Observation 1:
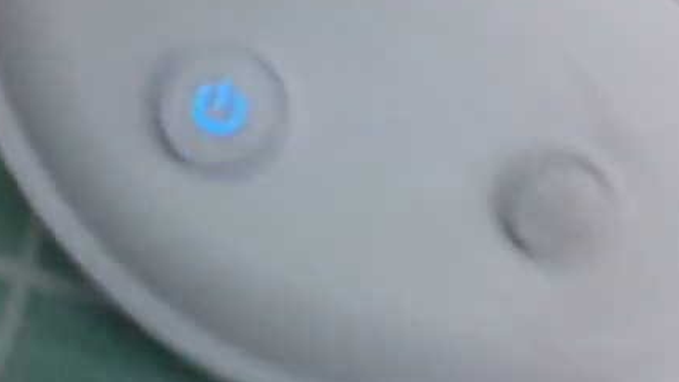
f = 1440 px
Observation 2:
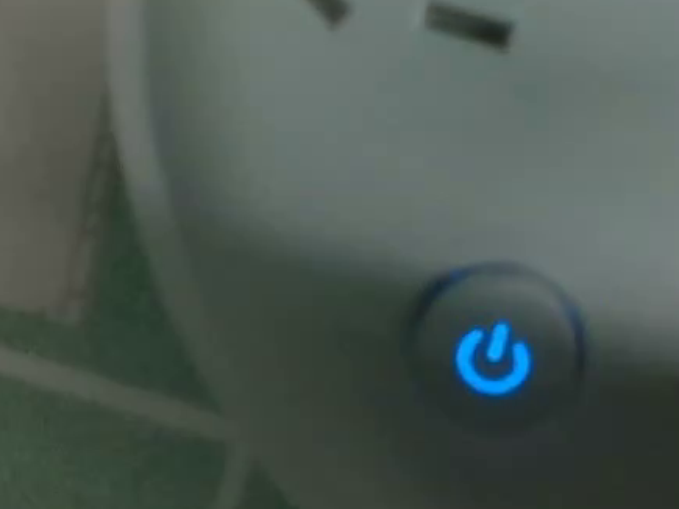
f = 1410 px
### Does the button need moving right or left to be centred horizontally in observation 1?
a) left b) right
b)

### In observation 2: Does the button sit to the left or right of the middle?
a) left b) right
b)

